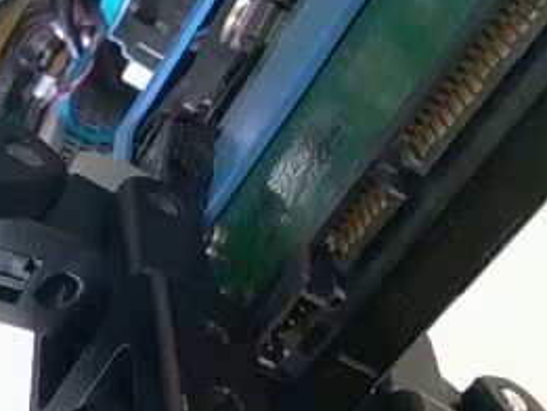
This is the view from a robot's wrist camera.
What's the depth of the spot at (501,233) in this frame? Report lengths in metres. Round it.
approximately 0.10 m
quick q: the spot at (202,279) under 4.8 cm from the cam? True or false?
false
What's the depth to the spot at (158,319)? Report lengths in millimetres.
approximately 86 mm
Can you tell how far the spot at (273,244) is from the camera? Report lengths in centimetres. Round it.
approximately 11 cm
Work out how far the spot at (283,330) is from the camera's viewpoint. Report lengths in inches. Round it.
approximately 4 in
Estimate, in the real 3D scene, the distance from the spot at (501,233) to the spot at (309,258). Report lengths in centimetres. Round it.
approximately 2 cm
